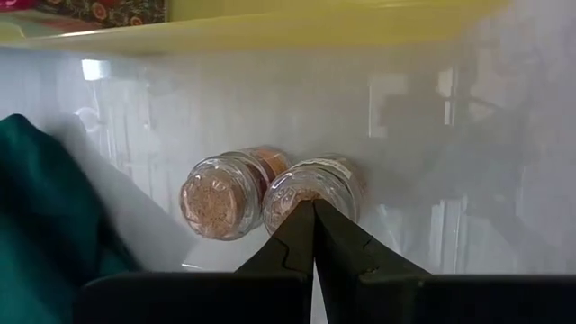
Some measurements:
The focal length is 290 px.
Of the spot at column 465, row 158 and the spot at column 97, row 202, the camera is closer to the spot at column 465, row 158.
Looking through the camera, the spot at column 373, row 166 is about six inches away.
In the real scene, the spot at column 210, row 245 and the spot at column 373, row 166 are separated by five inches, point to point.
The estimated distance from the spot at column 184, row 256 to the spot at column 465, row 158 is eight inches.
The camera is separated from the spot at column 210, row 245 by eight inches.
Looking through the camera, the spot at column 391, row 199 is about six inches away.
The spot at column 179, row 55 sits seven inches from the camera.
